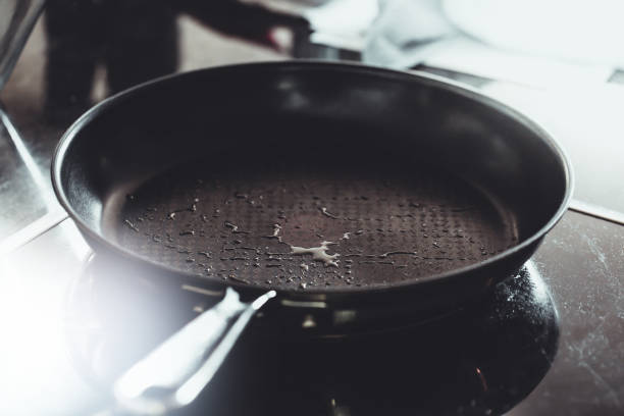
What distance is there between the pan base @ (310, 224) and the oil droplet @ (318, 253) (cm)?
Approximately 2.7cm.
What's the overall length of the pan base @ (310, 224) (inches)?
I'd guess 8.6in.
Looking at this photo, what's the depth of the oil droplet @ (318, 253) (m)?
I'd say 0.488m.
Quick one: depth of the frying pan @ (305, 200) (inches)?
That's 21.1in.
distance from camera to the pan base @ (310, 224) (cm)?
Roughly 51.1cm.
